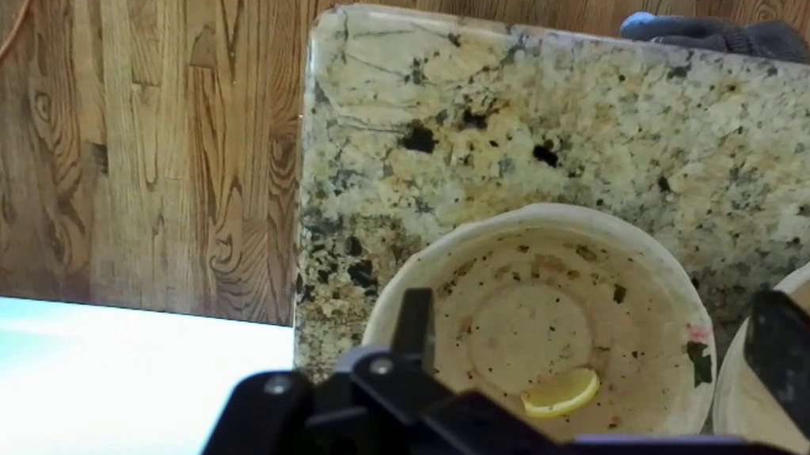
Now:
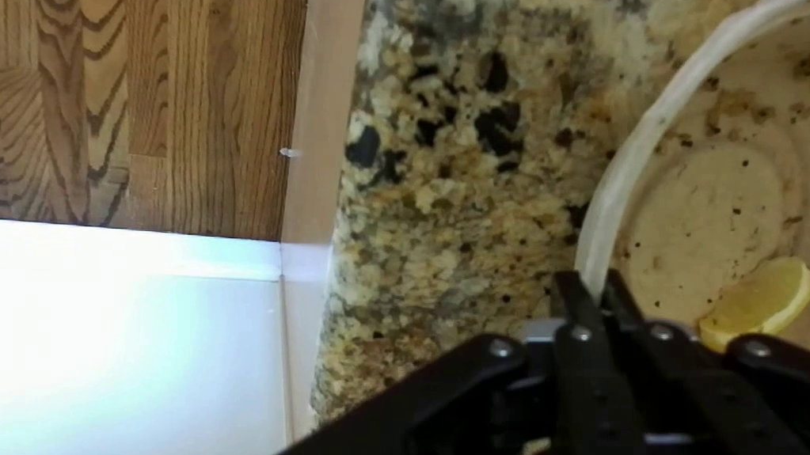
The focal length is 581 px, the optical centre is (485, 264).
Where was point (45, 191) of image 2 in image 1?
[265, 301]
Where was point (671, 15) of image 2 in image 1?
[449, 211]
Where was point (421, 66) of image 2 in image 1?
[316, 245]
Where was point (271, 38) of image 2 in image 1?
hidden
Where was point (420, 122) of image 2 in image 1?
[319, 271]
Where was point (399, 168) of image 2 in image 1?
[312, 294]
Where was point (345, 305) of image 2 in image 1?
[295, 366]
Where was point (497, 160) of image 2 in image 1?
[364, 289]
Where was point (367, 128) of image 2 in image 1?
[298, 274]
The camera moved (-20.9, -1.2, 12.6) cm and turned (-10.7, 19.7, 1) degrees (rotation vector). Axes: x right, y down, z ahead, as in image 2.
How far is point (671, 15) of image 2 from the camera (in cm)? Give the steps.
Same point in image 1: (449, 211)
Lens distortion: small
Corrected for the turn = (449, 211) rotated by (10.7, -19.7, -1) degrees = (227, 90)
Shift in x = 227 - 671 = -444 px
Pixels from centre = 227 - 485 = -258 px
Depth = (focal length * move right - pixels from centre * move ahead) / shift = (581 * (-20.9) - (-258) * 12.6) / (-444) = (-12142.9 - (-3250.8)) / (-444) = -8892.1 / (-444) = 20.0 cm
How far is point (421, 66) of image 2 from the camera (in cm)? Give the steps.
Same point in image 1: (316, 245)
Lens distortion: small
Corrected for the turn = (316, 245) rotated by (10.7, -19.7, -1) degrees = (53, 125)
Shift in x = 53 - 421 = -368 px
Pixels from centre = 53 - 485 = -432 px
Depth = (focal length * move right - pixels from centre * move ahead) / shift = (581 * (-20.9) - (-432) * 12.6) / (-368) = (-12142.9 - (-5443.2)) / (-368) = -6699.7 / (-368) = 18.2 cm
